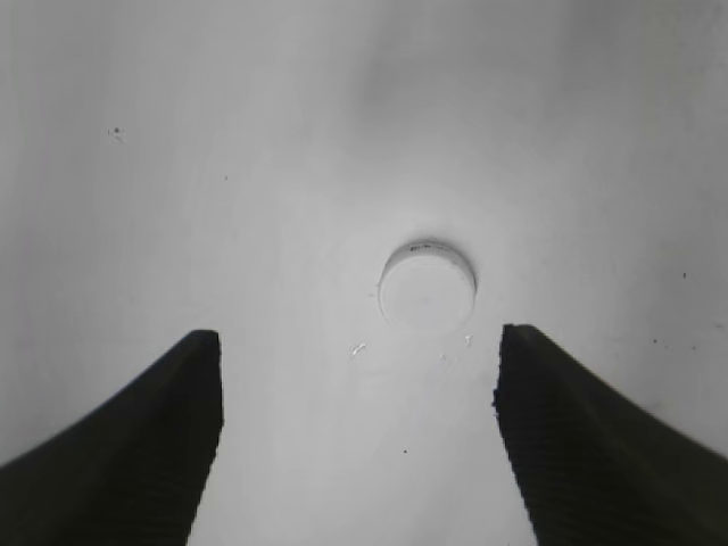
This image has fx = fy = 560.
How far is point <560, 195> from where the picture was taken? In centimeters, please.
around 21.4 centimeters

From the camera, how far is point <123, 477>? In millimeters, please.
around 75 millimeters

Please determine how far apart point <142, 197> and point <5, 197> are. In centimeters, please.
around 6.9 centimeters

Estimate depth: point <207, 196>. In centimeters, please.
around 24.0 centimeters

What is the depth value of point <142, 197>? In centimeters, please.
around 24.6 centimeters

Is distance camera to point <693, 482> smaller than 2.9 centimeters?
no

